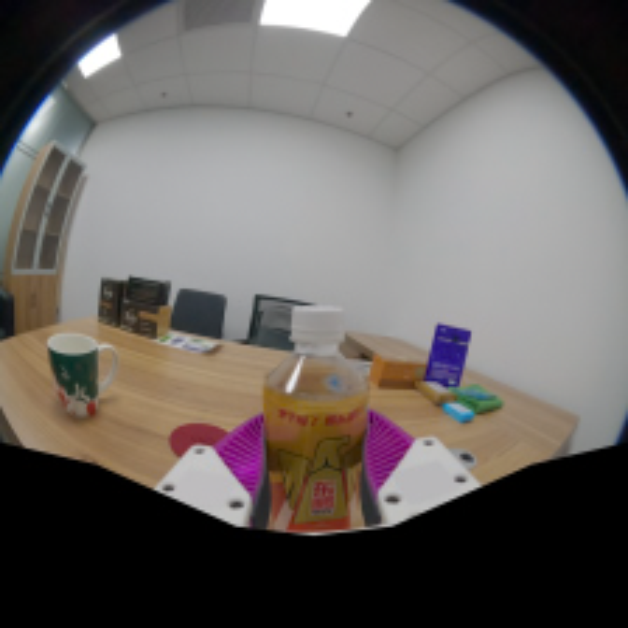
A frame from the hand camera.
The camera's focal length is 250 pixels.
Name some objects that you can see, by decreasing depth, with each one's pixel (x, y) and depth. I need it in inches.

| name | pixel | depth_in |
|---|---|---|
| black office chair | [194, 312] | 58.0 |
| black office chair | [270, 326] | 56.6 |
| purple box | [449, 349] | 25.8 |
| orange cardboard box | [388, 374] | 24.3 |
| black box | [141, 290] | 22.2 |
| black box | [138, 318] | 22.2 |
| black box | [110, 290] | 21.4 |
| green sponge | [478, 399] | 19.7 |
| blue eraser | [458, 410] | 17.4 |
| red round coaster | [186, 435] | 9.5 |

